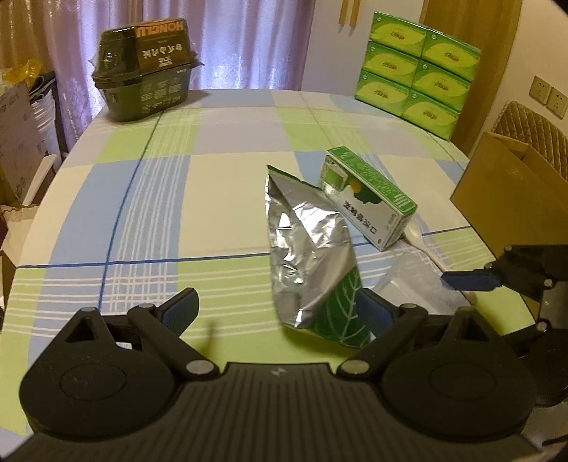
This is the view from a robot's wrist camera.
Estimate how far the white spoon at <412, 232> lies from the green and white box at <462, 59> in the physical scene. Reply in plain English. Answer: As the crow flies, the green and white box at <462, 59> to the white spoon at <412, 232> is 45.6 centimeters.
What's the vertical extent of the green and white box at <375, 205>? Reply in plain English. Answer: The green and white box at <375, 205> stands 5.4 centimeters high.
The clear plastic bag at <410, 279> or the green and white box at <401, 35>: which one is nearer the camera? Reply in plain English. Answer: From the camera's viewpoint, the closer of the clear plastic bag at <410, 279> and the green and white box at <401, 35> is the clear plastic bag.
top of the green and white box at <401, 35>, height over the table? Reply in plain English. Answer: Measured up from the table, the highest point of the green and white box at <401, 35> is at 22.9 centimeters.
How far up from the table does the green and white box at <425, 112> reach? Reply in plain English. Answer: The green and white box at <425, 112> stands 7.0 centimeters high.
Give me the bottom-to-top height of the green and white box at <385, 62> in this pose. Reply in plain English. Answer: The green and white box at <385, 62> stands 14.6 centimeters high.
